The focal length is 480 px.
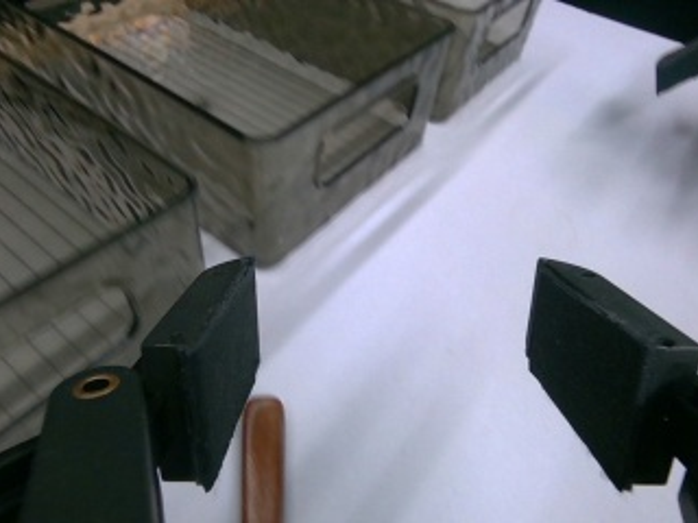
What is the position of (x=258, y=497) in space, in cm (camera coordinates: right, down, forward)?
(-3.1, 8.2, 16.4)

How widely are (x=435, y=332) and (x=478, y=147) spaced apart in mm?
156

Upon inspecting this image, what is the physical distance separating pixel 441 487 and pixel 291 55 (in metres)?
0.31

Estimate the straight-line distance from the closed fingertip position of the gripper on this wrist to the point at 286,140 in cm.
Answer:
9.3

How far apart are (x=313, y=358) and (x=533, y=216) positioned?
161 mm

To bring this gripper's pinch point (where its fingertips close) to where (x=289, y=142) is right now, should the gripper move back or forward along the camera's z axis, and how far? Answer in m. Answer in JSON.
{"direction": "forward", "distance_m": 0.071}

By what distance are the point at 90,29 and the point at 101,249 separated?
0.30 m

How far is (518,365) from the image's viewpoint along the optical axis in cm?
21.5

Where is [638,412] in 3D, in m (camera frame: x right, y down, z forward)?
(0.042, 0.022, 0.068)

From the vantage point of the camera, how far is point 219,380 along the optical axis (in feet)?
0.25

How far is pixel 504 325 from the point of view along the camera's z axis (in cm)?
22.9

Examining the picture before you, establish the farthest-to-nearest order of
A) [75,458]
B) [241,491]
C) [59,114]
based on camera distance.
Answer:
1. [59,114]
2. [241,491]
3. [75,458]

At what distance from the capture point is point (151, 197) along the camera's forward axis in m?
0.18

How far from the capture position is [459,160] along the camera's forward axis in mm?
309

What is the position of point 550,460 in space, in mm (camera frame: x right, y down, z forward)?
(81, 80, 189)

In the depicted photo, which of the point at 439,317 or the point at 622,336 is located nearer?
the point at 622,336

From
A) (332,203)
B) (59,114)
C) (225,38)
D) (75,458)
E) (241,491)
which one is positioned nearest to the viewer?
(75,458)

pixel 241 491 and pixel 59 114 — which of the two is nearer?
pixel 241 491

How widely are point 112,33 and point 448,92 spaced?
25.7cm

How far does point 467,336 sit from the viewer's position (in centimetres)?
22.2

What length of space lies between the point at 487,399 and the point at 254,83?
0.26 meters

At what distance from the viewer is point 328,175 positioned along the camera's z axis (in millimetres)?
232

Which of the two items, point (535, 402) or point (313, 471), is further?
point (535, 402)

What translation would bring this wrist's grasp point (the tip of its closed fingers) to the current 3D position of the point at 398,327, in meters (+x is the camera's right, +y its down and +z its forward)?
(0.012, 0.024, 0.109)

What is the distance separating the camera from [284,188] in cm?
20.2

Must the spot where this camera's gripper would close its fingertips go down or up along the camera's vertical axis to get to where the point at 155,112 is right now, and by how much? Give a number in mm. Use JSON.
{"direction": "up", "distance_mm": 71}

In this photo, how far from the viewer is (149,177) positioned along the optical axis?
0.576 ft
